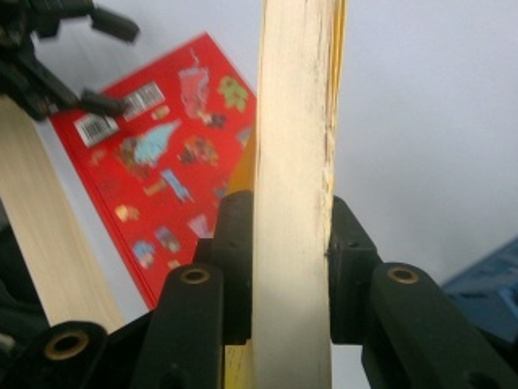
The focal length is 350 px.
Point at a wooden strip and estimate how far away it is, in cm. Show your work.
Location: (301, 23)
Endpoints: (257, 192), (331, 195)
Span in pixels = √((331 - 257)² + (195 - 192)²) = 74 px
True span ≈ 1.5 cm
Distance = focal length × true span / span in pixels = 350 × 1.5 / 74 = 7.1 cm
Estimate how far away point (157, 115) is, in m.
0.326
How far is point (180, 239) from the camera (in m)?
0.292
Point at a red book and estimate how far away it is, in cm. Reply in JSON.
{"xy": [156, 156], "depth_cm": 31.4}
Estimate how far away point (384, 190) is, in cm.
30.7
